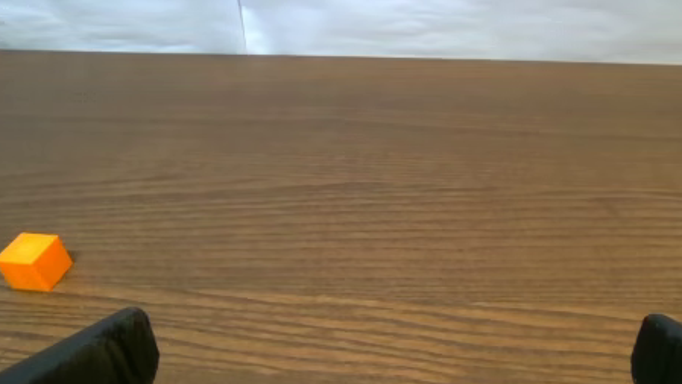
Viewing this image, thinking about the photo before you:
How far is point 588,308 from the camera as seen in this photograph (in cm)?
29.2

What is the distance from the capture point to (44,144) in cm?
49.4

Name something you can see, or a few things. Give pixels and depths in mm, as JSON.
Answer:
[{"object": "orange cube", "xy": [32, 261], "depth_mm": 328}]

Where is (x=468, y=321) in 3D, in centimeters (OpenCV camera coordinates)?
(7.7, 7.8, 29.3)

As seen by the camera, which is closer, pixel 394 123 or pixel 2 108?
pixel 394 123

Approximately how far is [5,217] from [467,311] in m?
0.356

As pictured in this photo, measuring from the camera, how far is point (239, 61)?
631mm

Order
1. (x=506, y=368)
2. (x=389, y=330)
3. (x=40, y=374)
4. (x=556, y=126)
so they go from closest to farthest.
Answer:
1. (x=40, y=374)
2. (x=506, y=368)
3. (x=389, y=330)
4. (x=556, y=126)

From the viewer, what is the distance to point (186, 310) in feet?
1.043

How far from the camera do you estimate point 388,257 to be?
342 mm

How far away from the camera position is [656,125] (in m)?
0.456

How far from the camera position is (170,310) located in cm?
31.9

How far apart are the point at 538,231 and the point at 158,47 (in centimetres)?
53.6

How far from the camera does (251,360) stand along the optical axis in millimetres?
284

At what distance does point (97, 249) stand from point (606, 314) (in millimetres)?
344

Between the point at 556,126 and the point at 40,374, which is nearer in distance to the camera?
the point at 40,374

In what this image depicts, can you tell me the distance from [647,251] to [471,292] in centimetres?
13.3

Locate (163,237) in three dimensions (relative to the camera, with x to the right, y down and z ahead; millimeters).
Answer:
(-128, 33, 377)
